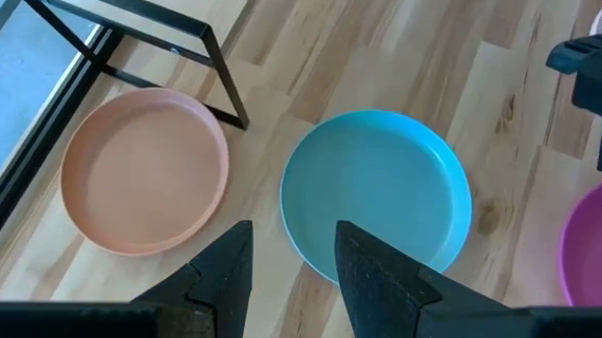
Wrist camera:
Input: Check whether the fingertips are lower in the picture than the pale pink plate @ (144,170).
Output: yes
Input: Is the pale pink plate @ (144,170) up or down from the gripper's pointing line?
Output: down
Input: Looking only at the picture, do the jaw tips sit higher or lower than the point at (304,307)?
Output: higher
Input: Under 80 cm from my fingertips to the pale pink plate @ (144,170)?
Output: yes
